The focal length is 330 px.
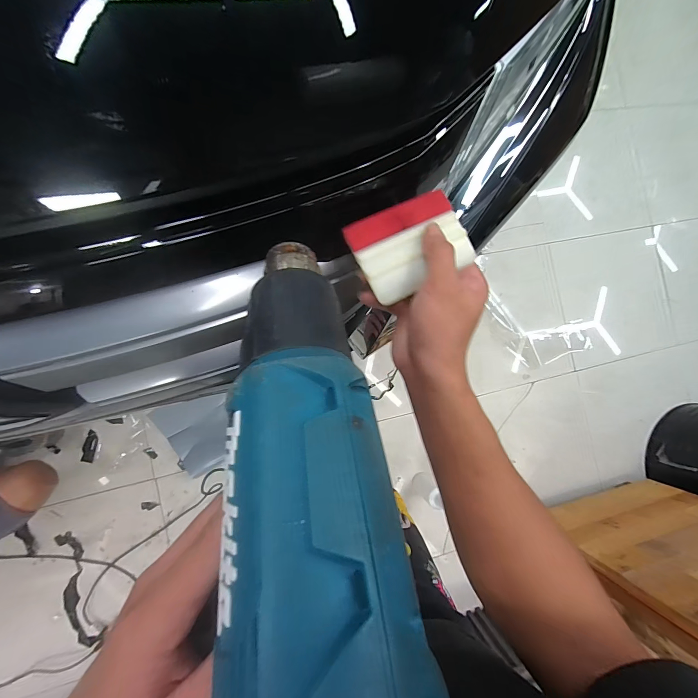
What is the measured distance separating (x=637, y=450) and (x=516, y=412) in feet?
2.189

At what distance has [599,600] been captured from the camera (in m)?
0.251

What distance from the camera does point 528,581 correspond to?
0.255 m

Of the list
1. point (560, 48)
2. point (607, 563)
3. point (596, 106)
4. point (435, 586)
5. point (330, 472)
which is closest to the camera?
point (330, 472)

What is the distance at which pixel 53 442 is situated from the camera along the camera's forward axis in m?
1.153

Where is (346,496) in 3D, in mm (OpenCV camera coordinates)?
(-1, 52, 117)

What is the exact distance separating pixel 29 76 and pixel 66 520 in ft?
5.095

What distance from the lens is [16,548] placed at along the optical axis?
1084 mm

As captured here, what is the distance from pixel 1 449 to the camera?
90.7 cm

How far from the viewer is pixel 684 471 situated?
1402 millimetres

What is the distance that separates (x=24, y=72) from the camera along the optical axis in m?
1.127

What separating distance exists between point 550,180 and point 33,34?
2.524 metres

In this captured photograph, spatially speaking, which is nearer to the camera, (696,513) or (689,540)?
(689,540)

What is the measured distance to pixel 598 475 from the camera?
1.546 meters

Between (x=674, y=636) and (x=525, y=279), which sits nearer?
(x=674, y=636)

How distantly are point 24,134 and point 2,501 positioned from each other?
1.199m

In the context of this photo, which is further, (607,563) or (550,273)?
(550,273)

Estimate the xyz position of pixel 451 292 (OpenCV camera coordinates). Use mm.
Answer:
(80, -44, 254)

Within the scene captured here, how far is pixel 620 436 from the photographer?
1.557 meters

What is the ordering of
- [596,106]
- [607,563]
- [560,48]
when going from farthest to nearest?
[596,106] > [607,563] > [560,48]

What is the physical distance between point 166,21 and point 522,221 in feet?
4.552

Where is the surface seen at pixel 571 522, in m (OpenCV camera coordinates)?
(1.007, 0.789, 1.485)

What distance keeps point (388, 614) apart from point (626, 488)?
1.819 metres
